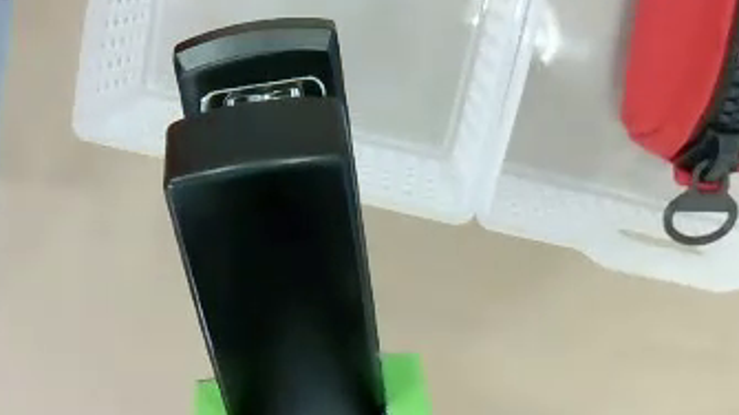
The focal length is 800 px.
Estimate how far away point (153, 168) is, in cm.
48.9
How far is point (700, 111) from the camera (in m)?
0.345
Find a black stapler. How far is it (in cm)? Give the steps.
Position in the image: (281, 312)
Endpoints: (198, 309), (368, 285)
Span in pixels = √((368 - 198)² + (309 - 285)²) = 172 px
True span ≈ 2.5 cm
Depth = focal length × true span / span in pixels = 800 × 2.5 / 172 = 11.6 cm
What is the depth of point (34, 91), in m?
0.485
